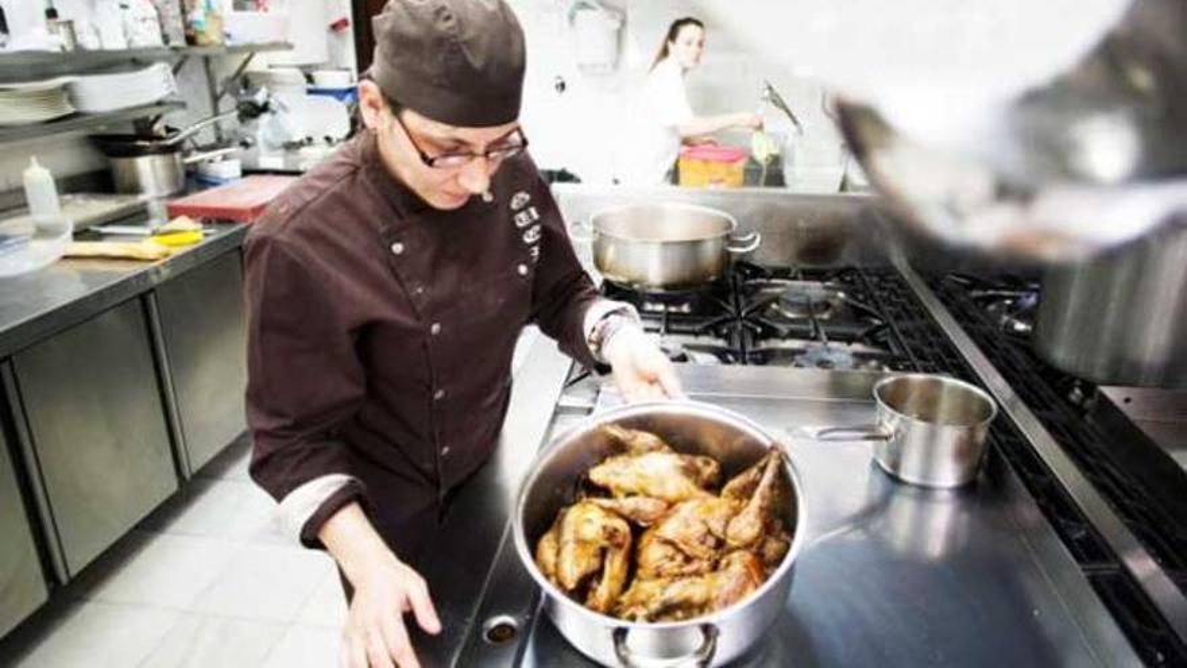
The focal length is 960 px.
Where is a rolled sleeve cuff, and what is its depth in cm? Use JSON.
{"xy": [317, 505], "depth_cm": 116.7}
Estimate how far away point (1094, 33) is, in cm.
47.9
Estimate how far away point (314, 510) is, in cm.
116.6
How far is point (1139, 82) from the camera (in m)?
0.477
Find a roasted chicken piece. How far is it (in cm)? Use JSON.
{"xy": [692, 591], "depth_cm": 105.2}
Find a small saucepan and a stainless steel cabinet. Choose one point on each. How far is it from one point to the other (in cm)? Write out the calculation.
Small saucepan: pixel (924, 429), depth ≈ 131.2 cm
Stainless steel cabinet: pixel (97, 429), depth ≈ 255.8 cm
Offset across the image ≈ 178.2 cm
Depth offset = 255.8 − 131.2 = 124.6 cm
Distance = √(offset across the image² + depth offset²) = √(178.2² + 124.6²) = 217.4 cm
